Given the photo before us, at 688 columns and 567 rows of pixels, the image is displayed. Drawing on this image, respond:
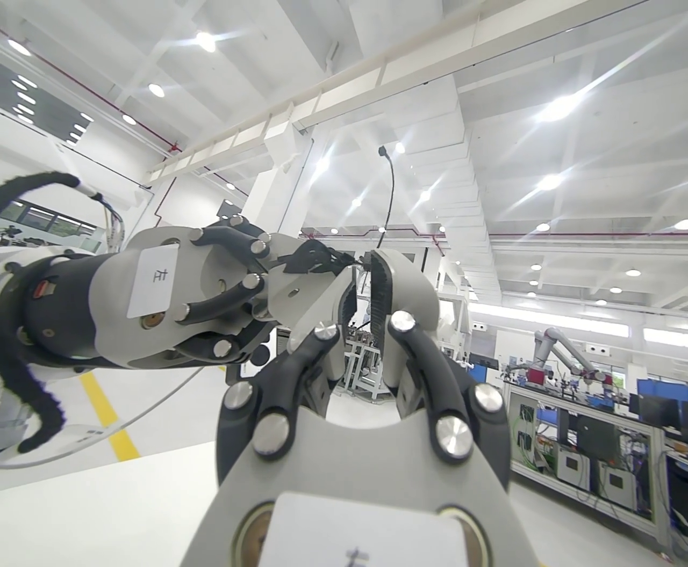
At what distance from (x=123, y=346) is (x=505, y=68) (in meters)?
4.574

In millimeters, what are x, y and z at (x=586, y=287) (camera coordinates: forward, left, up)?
(6079, -5635, -563)

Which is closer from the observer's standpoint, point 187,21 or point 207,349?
point 207,349

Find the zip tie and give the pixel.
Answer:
(391, 194)

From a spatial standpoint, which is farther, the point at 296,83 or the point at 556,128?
the point at 296,83

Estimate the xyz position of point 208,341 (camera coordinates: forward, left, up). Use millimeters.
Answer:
(113, 74, -36)

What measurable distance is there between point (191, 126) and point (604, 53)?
7731mm

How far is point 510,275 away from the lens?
688.4 cm

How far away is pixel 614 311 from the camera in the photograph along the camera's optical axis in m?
5.916

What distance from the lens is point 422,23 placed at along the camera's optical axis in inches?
122.83

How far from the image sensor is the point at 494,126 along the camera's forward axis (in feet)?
12.666

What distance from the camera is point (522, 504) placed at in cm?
202.9

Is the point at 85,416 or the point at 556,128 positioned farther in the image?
the point at 556,128

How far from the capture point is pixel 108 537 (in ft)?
1.095

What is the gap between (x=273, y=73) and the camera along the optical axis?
4.448 meters

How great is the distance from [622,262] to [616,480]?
16.269 ft

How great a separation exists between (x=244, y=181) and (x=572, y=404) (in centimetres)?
787.3

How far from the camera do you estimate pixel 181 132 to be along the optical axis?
6.026 metres
